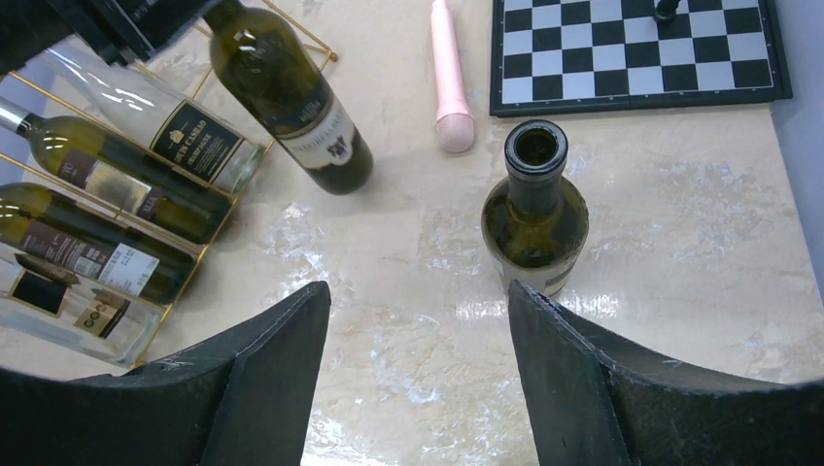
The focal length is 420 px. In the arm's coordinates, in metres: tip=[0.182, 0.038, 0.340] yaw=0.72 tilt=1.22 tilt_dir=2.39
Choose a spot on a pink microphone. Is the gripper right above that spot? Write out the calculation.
Pink microphone: at (456, 121)
Where the gripper would land: (498, 379)
Offset right in the image ≈ -0.021 m
Offset up in the image ≈ 0.282 m
Image right, in the arm's axes = (cos(yaw), sin(yaw)) = (cos(0.72), sin(0.72)) = (0.752, 0.659)
Image up, in the arm's axes = (-sin(yaw), cos(yaw)) = (-0.659, 0.752)
Move = offset right * image right + offset up * image up = -0.021 * (0.752, 0.659) + 0.282 * (-0.659, 0.752) = (-0.202, 0.198) m
Target = tip + move = (0.182, 0.038) + (-0.202, 0.198) = (-0.020, 0.236) m
Distance to move = sqrt((-0.202)^2 + 0.198^2) = 0.283 m
Lined up (within 0.02 m)? 0.283 >= 0.02, so no
